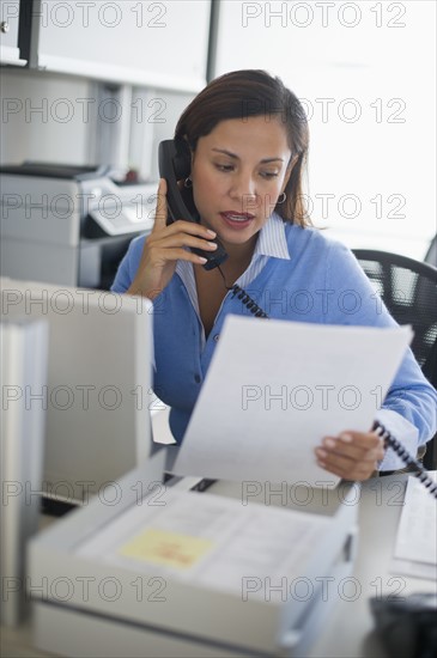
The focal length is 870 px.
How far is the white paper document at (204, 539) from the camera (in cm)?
91.6
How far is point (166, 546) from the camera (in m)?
0.89
